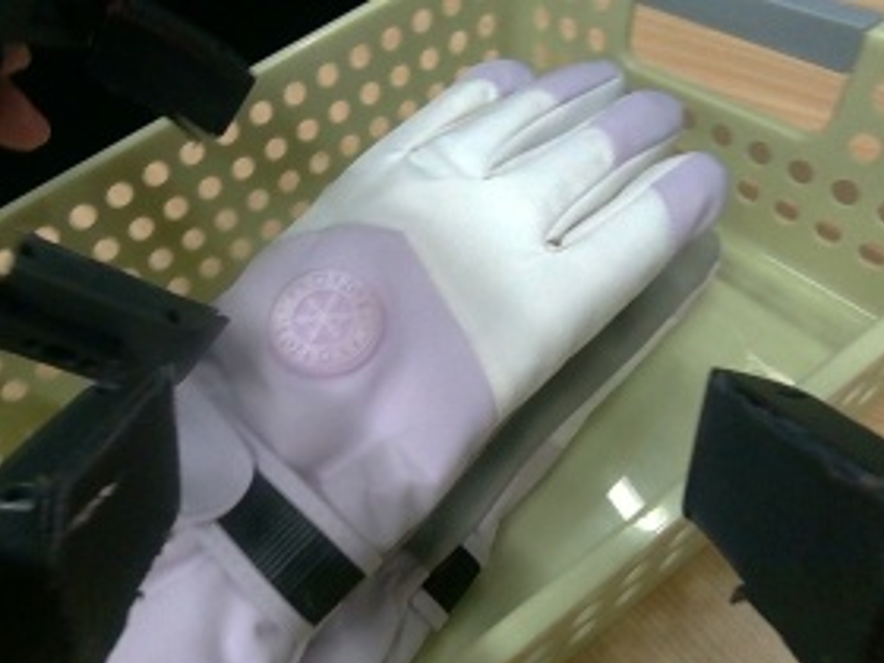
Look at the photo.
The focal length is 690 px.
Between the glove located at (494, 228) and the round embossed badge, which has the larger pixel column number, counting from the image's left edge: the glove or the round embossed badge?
the glove
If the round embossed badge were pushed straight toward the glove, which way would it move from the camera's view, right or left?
right
